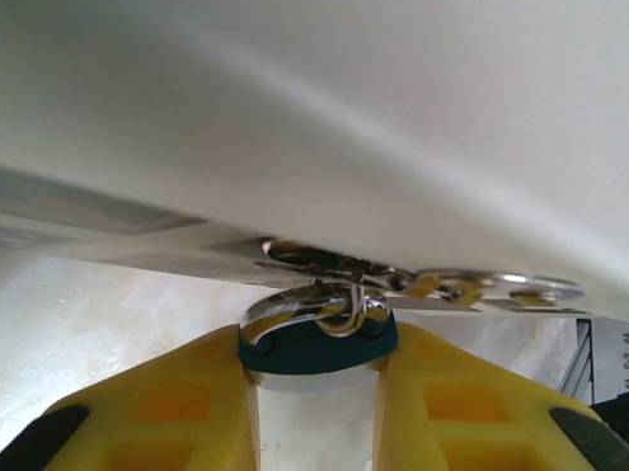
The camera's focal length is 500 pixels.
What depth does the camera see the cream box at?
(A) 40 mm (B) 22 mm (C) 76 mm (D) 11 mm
A
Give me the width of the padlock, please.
16 mm
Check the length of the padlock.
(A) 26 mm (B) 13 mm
A
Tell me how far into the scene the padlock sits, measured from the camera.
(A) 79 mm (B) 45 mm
A
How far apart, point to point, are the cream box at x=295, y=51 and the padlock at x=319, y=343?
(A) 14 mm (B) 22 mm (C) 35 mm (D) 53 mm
D
